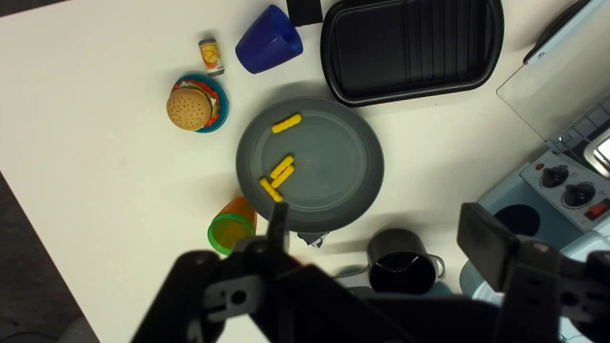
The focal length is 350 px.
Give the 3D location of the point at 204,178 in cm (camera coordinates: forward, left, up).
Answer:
(65.6, 19.2, -1.1)

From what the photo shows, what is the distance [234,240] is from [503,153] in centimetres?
48.7

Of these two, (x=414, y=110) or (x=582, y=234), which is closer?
(x=582, y=234)

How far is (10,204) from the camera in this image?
1.590m

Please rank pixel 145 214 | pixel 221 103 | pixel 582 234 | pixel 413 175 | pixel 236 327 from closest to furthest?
pixel 582 234 → pixel 221 103 → pixel 413 175 → pixel 145 214 → pixel 236 327

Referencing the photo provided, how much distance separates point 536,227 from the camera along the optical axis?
599 mm

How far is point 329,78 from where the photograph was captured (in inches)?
21.08

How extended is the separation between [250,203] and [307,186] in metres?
0.107

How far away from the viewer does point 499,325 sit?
76 mm

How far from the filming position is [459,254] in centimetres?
68.8

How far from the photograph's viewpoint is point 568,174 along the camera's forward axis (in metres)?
0.502

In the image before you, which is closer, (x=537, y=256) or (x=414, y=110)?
(x=537, y=256)

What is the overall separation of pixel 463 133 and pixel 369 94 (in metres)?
0.178

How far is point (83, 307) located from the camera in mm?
819

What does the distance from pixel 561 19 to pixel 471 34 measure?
0.116 meters

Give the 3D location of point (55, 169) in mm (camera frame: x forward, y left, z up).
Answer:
(671, 483, 6)

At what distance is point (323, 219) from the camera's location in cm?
65.1
